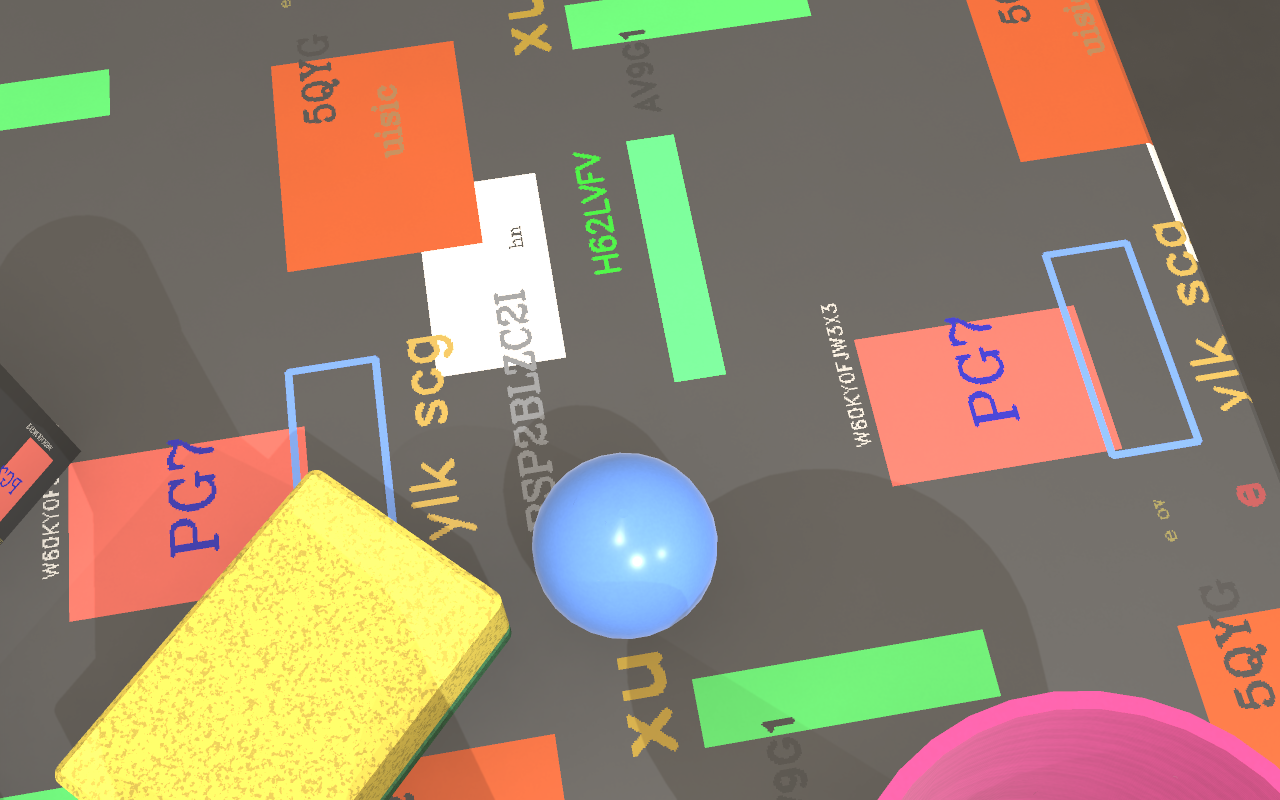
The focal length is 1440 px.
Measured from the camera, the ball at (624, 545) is 12 inches away.
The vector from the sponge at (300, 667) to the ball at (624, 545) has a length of 3 inches.
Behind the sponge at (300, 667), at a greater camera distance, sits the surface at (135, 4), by 4 inches.
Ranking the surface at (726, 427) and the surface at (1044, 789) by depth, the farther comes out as the surface at (726, 427).
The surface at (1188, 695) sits 13 inches from the camera.
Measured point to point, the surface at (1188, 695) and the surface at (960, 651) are 2 inches apart.
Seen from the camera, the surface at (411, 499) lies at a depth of 14 inches.
